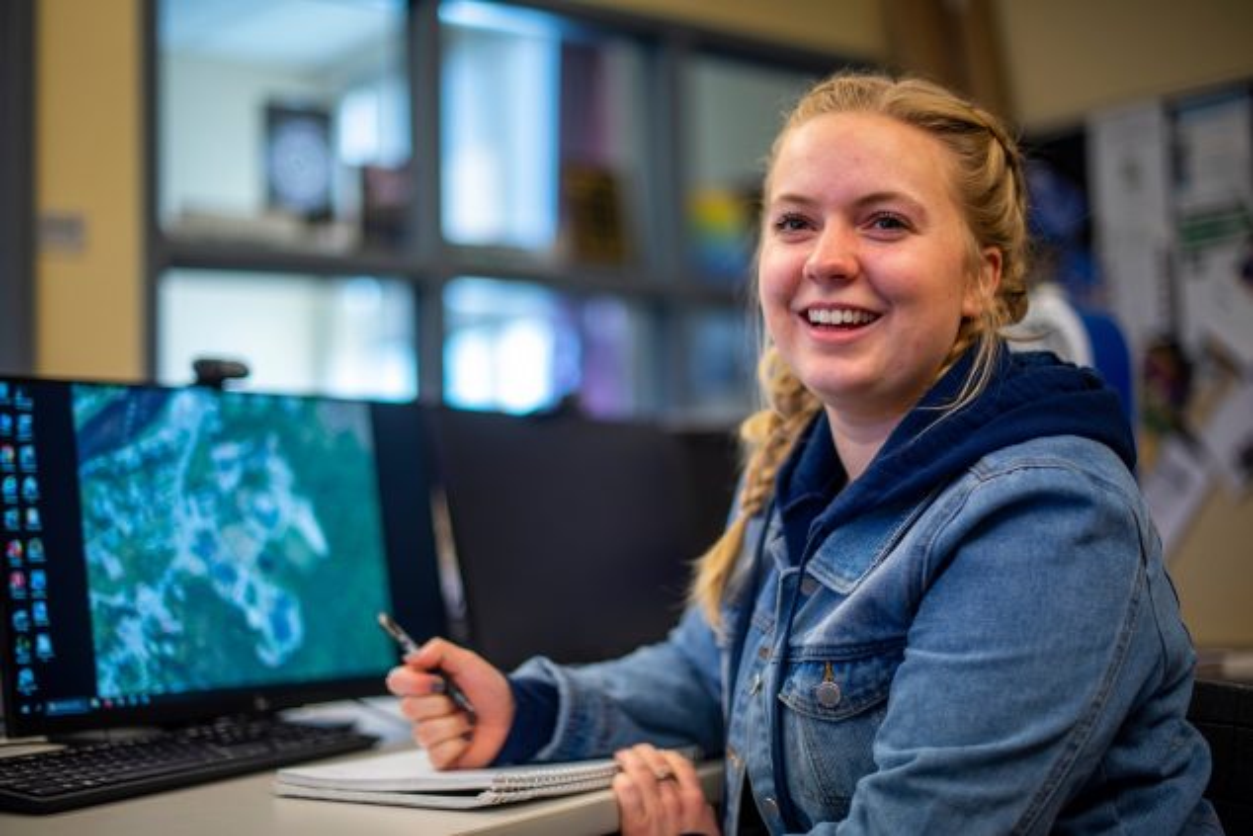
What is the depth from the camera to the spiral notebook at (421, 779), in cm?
125.7
